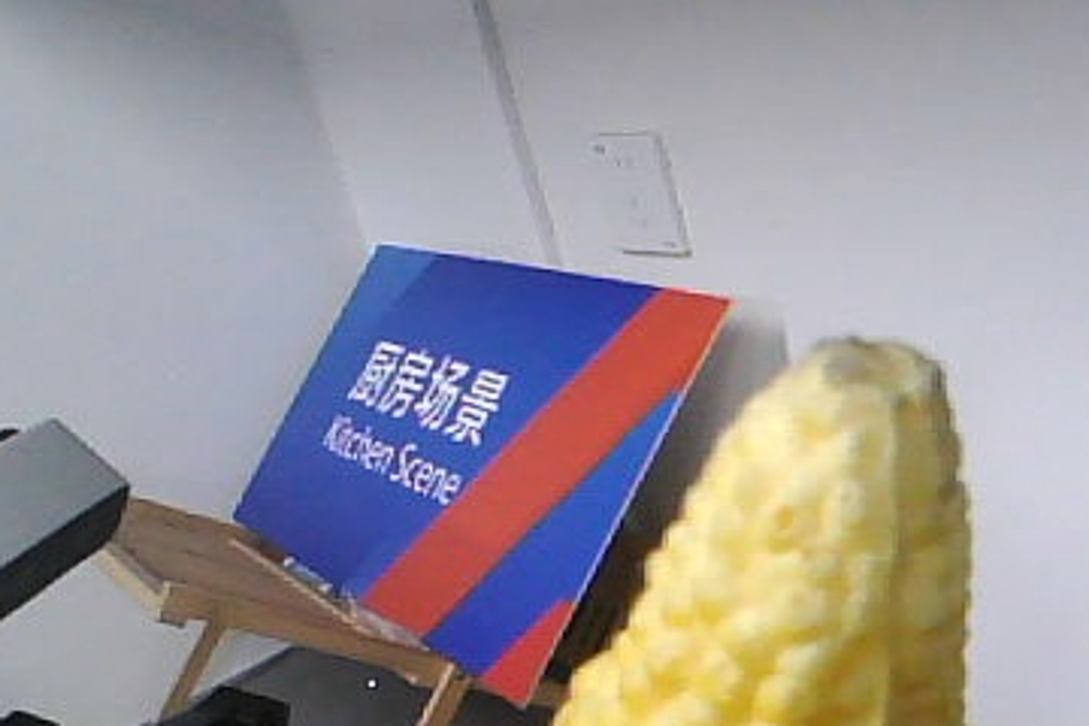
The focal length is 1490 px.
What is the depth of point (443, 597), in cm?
105.7
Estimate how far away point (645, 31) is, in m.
0.979
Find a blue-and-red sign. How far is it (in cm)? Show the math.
Pixel: (479, 418)
Edge pixels: (379, 611), (553, 272)
Size in pixels = √((553 − 379)² + (611 − 272)²) = 381 px
True size ≈ 28.8 cm
Depth = focal length × true size ÷ size in pixels = 1490 × 28.8 ÷ 381 = 112.6 cm
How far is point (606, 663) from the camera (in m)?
0.111
